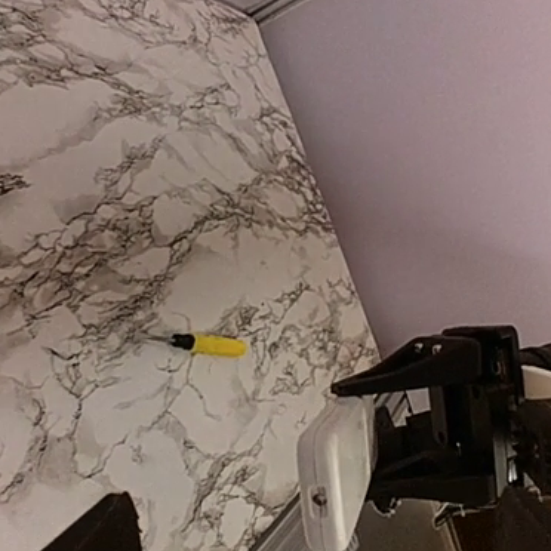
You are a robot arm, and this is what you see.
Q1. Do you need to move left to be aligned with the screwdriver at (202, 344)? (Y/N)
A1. Y

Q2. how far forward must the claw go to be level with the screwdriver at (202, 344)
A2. 328 millimeters

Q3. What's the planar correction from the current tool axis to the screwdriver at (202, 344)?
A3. left: 106 millimeters, then down: 172 millimeters

